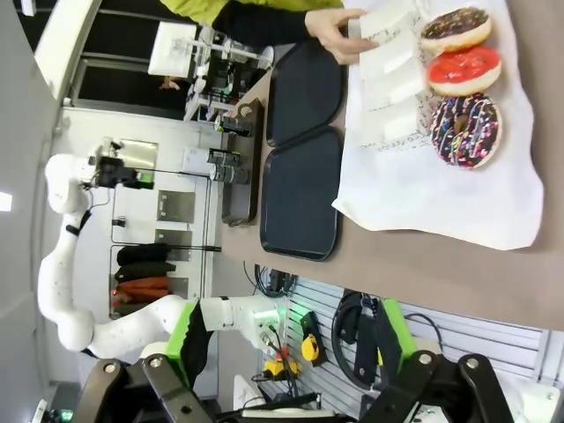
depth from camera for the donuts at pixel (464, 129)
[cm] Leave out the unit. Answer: 28.4
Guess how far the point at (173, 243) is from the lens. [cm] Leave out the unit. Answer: 369.3
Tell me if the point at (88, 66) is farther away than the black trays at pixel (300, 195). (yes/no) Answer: yes
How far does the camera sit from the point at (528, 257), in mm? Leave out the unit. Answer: 250
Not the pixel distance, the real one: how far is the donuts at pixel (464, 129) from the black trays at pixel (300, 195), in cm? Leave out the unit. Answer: 39.8
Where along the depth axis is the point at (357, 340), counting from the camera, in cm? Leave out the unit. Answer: 66.1
